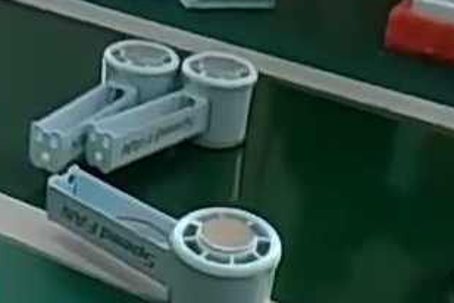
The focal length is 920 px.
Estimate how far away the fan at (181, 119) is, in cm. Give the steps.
Endpoints: (87, 129), (252, 95)
Physical span ~ 12.4 cm
Span in the image = sqrt((252 - 87)**2 + (129 - 95)**2) = 168 px
Distance = focal length * physical span / span in the image = 920 * 12.4 / 168 = 67.9 cm
